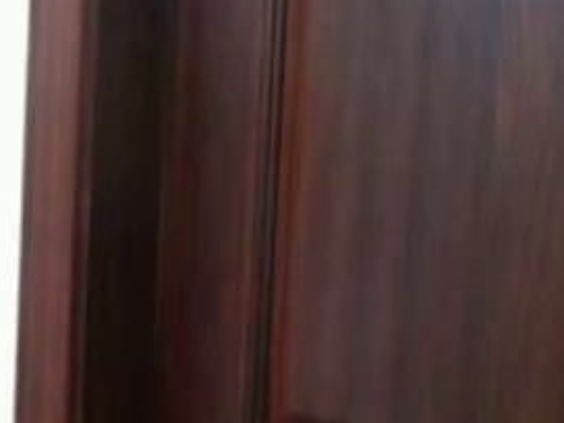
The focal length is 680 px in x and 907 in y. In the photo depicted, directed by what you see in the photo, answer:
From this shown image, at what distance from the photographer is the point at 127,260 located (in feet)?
2.130

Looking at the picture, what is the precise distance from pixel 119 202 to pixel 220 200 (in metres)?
0.097

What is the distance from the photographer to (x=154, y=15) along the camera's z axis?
2.220 feet

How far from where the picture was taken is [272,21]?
62.6 centimetres

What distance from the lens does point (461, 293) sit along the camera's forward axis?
516 mm

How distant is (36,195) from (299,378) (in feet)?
0.890

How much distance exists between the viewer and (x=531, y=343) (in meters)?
0.487

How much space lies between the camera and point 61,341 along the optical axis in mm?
598

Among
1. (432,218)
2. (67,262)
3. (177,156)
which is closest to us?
(432,218)

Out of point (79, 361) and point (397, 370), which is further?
point (79, 361)

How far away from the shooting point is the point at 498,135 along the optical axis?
51.3 centimetres

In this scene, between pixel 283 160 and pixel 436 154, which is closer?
pixel 436 154

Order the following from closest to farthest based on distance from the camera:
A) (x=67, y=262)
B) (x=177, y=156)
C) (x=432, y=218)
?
(x=432, y=218)
(x=67, y=262)
(x=177, y=156)

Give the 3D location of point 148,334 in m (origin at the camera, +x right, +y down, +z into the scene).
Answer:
(-0.134, 0.092, 0.665)

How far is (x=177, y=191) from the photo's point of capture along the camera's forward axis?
67.1 centimetres

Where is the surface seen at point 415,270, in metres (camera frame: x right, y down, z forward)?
(0.105, 0.036, 0.538)

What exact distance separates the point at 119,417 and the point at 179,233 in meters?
0.147

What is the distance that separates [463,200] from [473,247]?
0.094 feet

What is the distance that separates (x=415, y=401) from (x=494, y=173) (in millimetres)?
144

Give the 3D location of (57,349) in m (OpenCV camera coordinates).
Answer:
(-0.204, 0.093, 0.599)

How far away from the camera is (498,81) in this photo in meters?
0.516

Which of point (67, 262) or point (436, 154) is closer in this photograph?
point (436, 154)

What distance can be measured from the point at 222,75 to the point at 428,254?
0.240 meters
